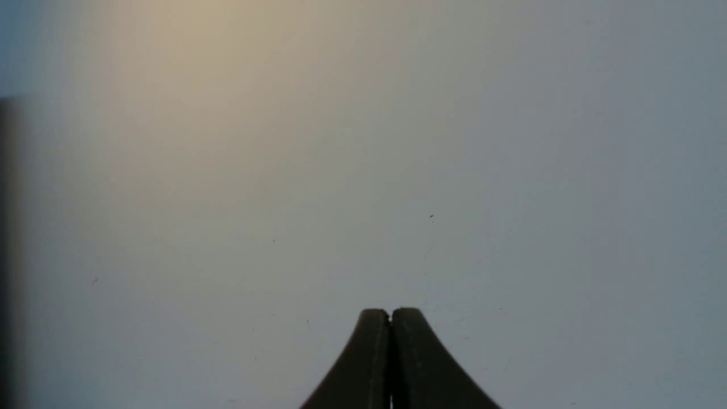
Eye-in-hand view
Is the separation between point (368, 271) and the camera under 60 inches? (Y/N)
Y
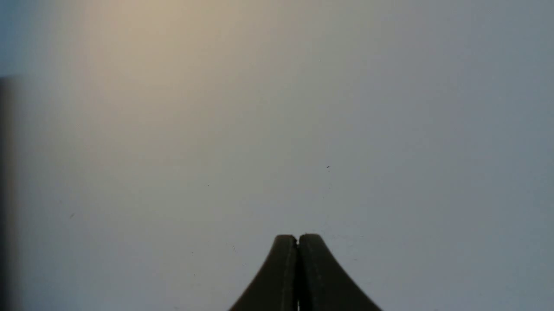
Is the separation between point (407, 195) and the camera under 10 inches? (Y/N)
N
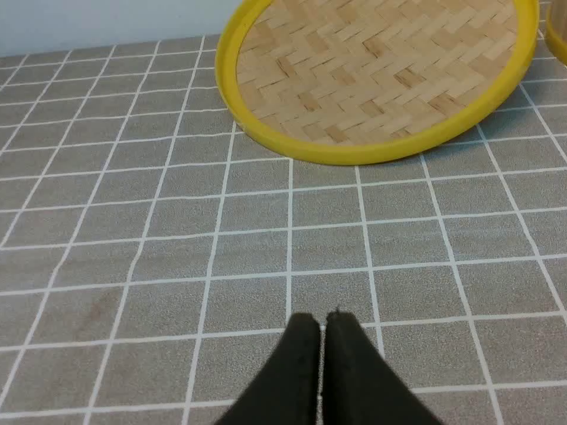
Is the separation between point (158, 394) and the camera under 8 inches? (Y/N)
N
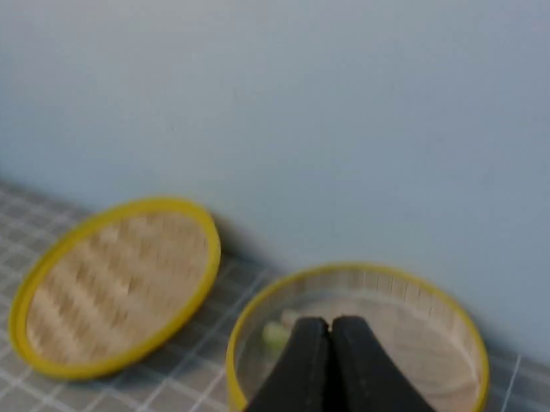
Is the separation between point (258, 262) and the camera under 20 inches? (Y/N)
N
